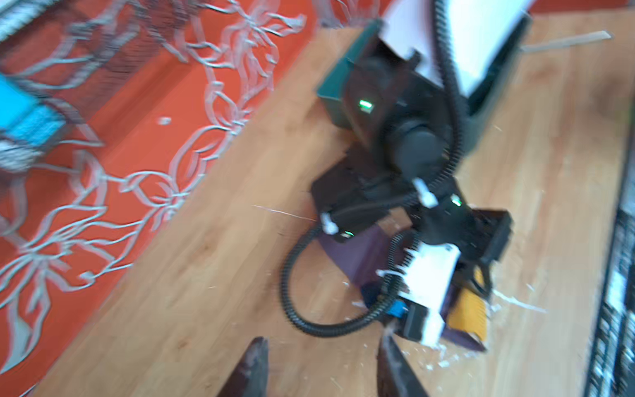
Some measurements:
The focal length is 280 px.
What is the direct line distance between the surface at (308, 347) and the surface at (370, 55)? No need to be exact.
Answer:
around 342 mm
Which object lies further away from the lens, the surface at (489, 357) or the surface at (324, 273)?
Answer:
the surface at (324, 273)
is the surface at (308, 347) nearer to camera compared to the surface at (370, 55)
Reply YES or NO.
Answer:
NO
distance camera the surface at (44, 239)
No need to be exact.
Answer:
around 504 mm
